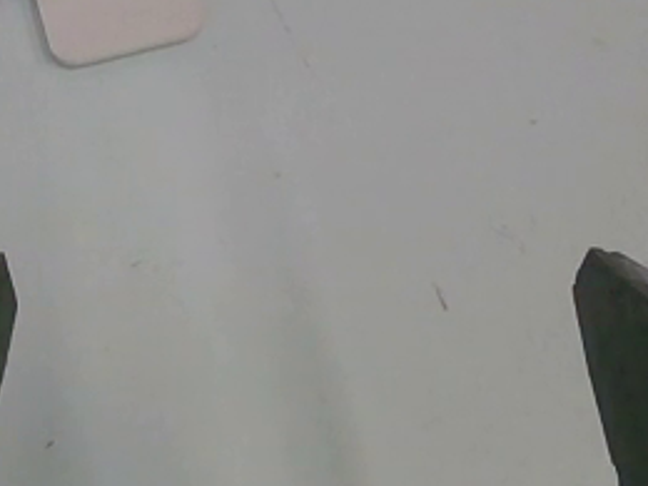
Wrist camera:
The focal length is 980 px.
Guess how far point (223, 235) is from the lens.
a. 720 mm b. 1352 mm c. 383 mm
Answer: c.
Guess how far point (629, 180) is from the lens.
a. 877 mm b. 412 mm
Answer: b.
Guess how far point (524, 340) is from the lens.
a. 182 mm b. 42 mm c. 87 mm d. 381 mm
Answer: d.
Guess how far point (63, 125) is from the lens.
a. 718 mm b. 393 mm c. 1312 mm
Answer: b.
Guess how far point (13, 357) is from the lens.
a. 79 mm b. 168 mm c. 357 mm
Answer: c.
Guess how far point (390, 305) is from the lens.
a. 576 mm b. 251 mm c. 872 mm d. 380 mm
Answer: d.
